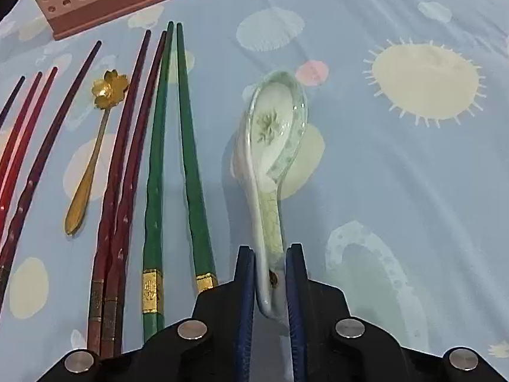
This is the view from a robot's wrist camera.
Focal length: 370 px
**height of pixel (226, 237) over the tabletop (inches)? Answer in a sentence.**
It's 0 inches up.

